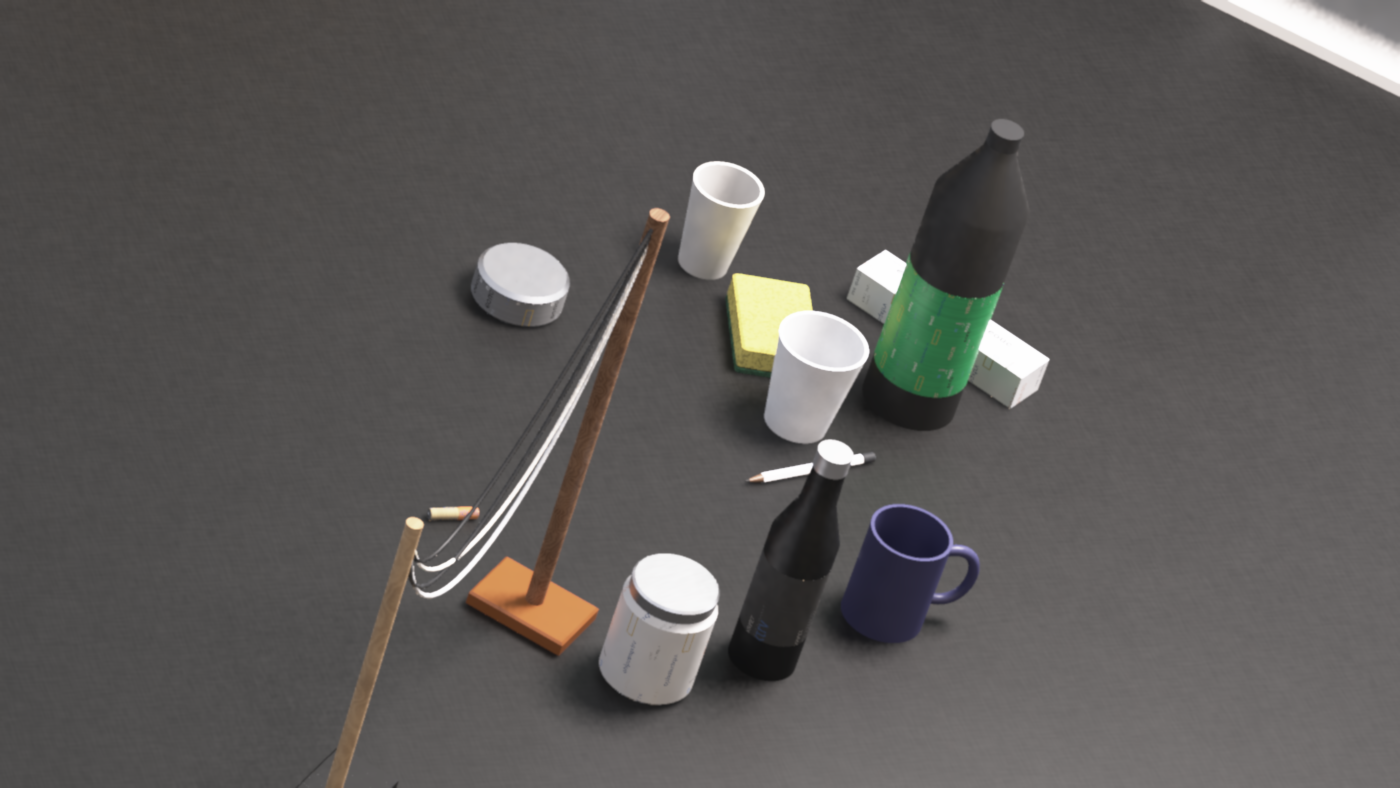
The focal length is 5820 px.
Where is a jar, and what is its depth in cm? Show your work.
Location: (660, 629)
Endpoints: (637, 700), (684, 557)
Size in the image = √((684 − 637)² + (700 − 557)²) = 151 px
Physical size ≈ 12.6 cm
Distance from the camera = focal length × physical size / size in the image = 5820 × 12.6 / 151 = 485.6 cm
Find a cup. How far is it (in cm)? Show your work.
Location: (717, 218)
Endpoints: (688, 271), (737, 166)
Size in the image = √((737 − 688)² + (271 − 166)²) = 116 px
Physical size ≈ 10.6 cm
Distance from the camera = focal length × physical size / size in the image = 5820 × 10.6 / 116 = 531.8 cm
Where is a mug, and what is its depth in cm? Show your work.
Location: (902, 573)
Endpoints: (890, 642), (935, 517)
Size in the image = √((935 − 890)² + (642 − 517)²) = 133 px
Physical size ≈ 11.4 cm
Distance from the camera = focal length × physical size / size in the image = 5820 × 11.4 / 133 = 498.9 cm
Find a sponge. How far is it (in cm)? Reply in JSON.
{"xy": [760, 319], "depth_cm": 527.0}
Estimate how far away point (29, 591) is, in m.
4.765
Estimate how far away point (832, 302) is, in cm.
537.1
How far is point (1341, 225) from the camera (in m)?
5.693
